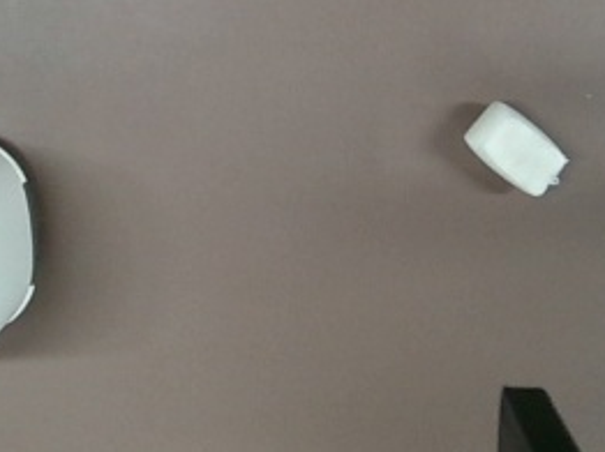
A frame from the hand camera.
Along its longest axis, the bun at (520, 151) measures 6.5 centimeters.
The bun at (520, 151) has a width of 3.9 centimeters.
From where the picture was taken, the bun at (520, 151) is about 56.5 centimeters away.
